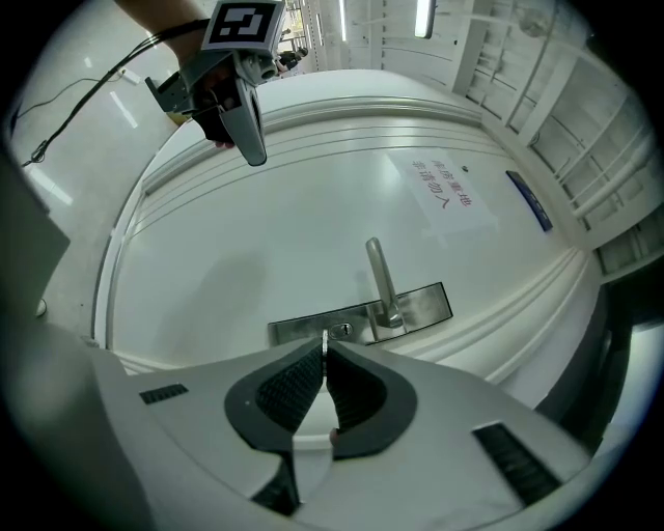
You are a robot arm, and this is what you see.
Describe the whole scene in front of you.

A white door with a metal lever and lock plate fills most of the fisheye view, and a paper sign with red characters is stuck to it. Black-padded gripper jaws at the bottom hold a thin metal piece near the lock, while a hand at the upper left is with another gripper bearing a black-and-white marker. A shiny pale floor lies to the left, and white beams and lights are visible at the top right.

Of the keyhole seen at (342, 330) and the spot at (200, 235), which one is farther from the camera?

spot at (200, 235)

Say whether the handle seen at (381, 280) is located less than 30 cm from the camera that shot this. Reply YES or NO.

YES

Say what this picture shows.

A gripper holds a small metal key up to the lock of a white door, with a second gripper held at the upper left.

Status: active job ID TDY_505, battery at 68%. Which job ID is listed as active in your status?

The active job ID is TDY_505.

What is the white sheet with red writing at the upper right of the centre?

A paper sign

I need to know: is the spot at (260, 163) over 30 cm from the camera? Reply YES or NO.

NO

